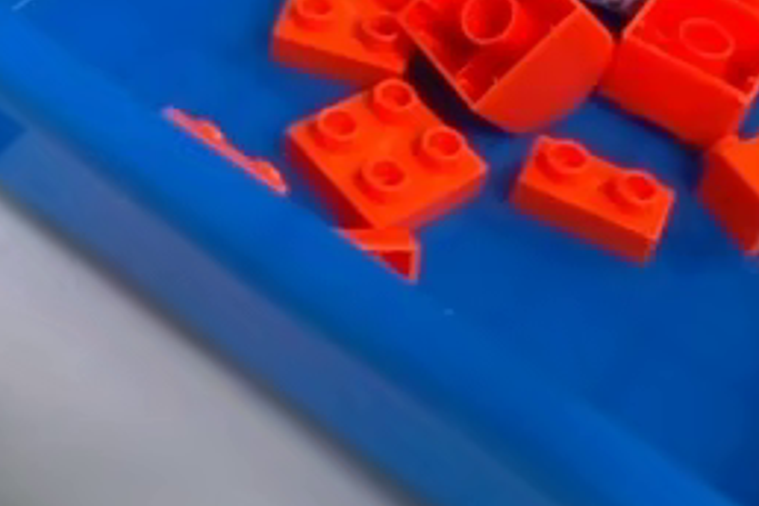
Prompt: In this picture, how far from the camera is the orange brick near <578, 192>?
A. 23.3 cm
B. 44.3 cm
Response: A

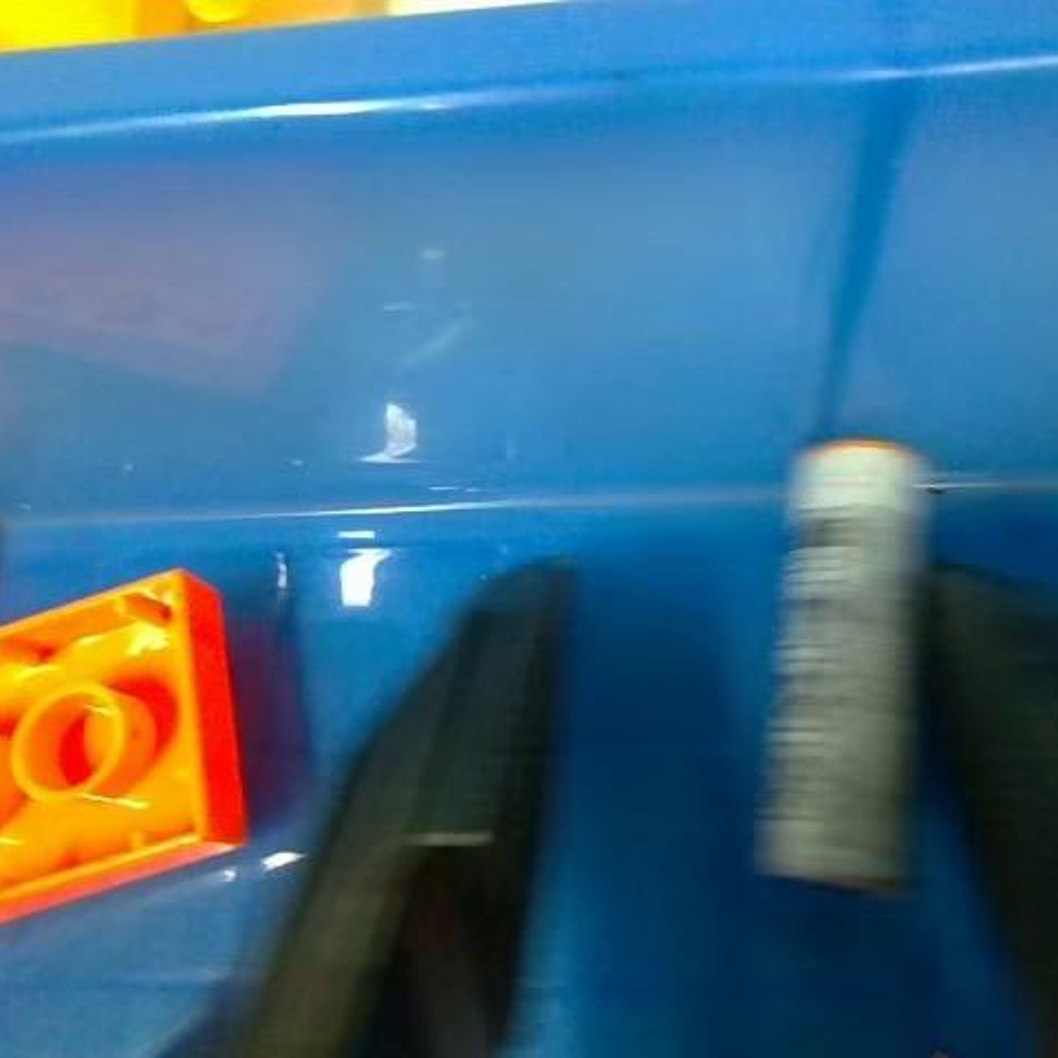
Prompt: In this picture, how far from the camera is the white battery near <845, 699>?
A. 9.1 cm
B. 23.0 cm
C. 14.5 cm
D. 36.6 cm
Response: A

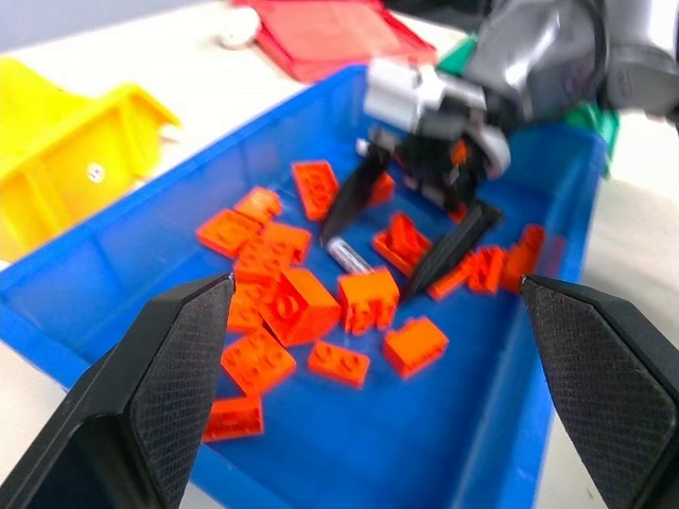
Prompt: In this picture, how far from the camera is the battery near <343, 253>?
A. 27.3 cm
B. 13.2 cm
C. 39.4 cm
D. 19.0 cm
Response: A

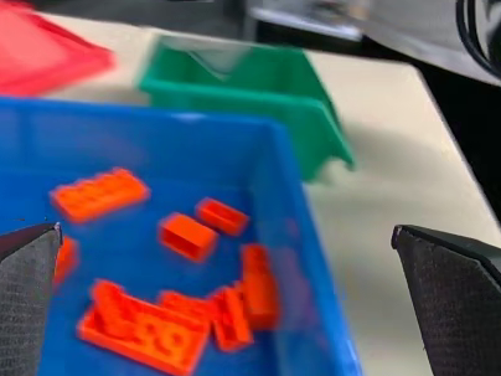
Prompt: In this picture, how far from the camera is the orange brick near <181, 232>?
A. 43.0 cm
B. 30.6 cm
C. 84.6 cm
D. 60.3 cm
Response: B

